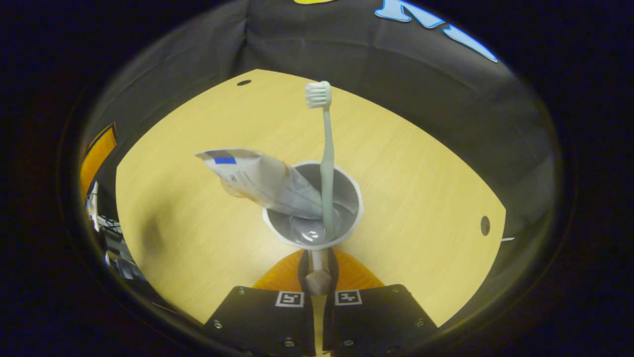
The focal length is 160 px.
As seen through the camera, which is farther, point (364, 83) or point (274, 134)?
point (364, 83)

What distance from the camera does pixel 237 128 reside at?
26.9cm

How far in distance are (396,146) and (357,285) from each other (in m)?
0.288

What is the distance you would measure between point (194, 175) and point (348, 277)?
0.892 feet

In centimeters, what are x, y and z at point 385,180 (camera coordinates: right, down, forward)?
(10.7, -0.4, 23.7)

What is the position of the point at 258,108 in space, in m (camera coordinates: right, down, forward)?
(-0.135, -0.192, 0.308)

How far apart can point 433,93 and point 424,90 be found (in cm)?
2.6

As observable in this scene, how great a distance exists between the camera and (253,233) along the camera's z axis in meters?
0.178

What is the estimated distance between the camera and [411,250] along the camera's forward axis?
183 mm

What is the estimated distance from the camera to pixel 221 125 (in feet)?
0.896

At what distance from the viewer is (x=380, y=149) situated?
271 mm

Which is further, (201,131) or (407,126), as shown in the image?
(407,126)

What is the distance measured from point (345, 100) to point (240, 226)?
1.260 ft

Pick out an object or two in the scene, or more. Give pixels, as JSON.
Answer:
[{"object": "white cup", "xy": [346, 198]}, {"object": "pale green toothbrush", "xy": [326, 163]}, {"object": "white toothpaste tube", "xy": [257, 176]}, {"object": "round wooden coaster", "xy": [229, 189]}]

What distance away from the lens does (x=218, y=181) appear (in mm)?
207

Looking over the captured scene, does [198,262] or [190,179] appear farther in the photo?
[190,179]

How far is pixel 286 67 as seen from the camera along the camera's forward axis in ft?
1.739

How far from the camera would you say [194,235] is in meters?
0.163
